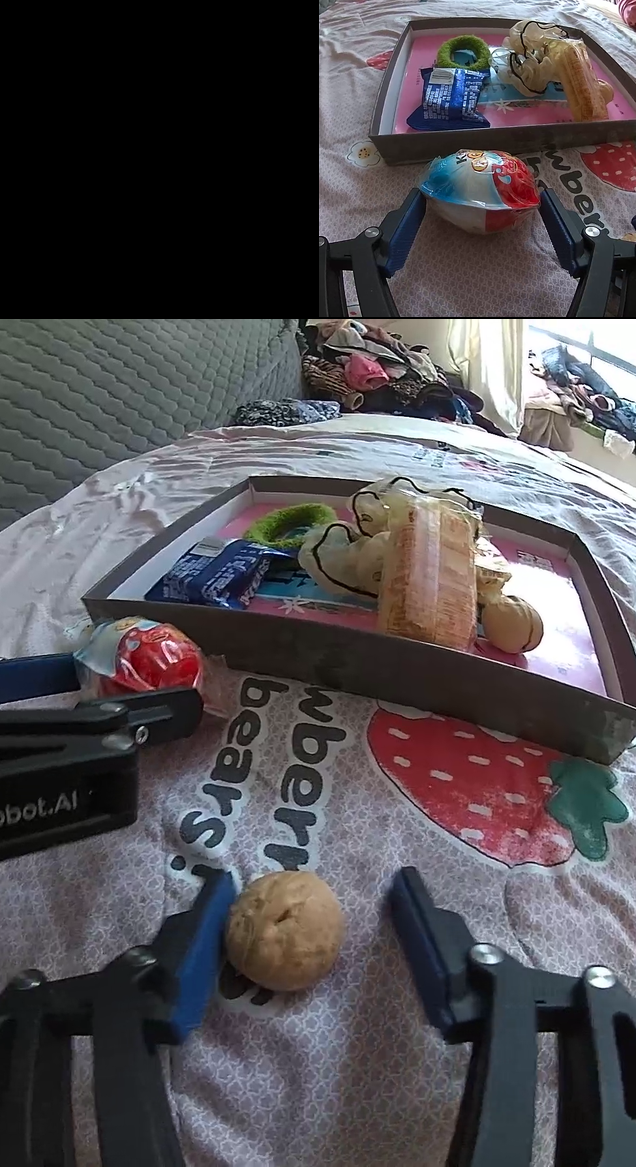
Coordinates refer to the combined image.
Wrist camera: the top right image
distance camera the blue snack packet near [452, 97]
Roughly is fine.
17 cm
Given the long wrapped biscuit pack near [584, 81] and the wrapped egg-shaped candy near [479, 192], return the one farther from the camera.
The long wrapped biscuit pack
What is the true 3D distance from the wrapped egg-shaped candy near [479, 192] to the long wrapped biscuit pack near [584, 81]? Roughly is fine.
14 cm
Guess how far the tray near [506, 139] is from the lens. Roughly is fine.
15 cm
